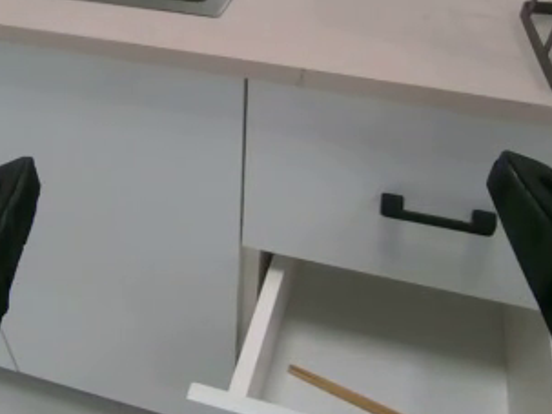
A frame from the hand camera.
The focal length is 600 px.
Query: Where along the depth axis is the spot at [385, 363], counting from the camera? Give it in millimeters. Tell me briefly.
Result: The spot at [385, 363] lies at roughly 756 mm from the camera.
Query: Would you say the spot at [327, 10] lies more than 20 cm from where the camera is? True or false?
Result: true
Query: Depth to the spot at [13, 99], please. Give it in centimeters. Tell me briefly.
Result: In this image, the depth of the spot at [13, 99] is roughly 58.6 cm.
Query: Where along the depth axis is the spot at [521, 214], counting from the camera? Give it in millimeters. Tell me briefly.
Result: Looking through the camera, the spot at [521, 214] is about 125 mm away.
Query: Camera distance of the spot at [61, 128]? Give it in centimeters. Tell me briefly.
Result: The spot at [61, 128] has a depth from the camera of 59.6 cm.
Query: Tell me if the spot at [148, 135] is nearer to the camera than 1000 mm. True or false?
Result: true
